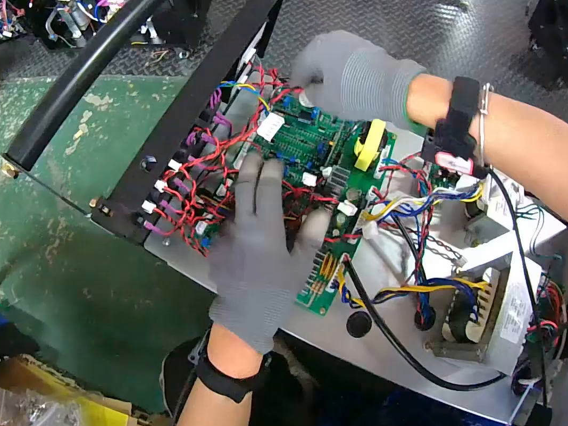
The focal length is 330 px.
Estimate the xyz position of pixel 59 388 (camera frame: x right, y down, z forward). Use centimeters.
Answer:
(-30.0, 27.0, 34.4)

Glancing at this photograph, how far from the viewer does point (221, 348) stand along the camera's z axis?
0.265 metres

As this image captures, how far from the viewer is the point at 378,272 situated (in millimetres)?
373

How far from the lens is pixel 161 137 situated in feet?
0.690

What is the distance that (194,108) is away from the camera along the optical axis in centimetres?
21.7

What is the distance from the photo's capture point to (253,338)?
25.9 centimetres

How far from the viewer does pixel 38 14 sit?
75.9 centimetres

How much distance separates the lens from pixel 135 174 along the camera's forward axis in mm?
201

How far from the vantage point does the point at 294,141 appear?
0.401 meters

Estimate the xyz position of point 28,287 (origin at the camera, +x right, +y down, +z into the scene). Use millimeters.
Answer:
(-714, 240, 717)

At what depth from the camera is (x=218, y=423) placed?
258 millimetres
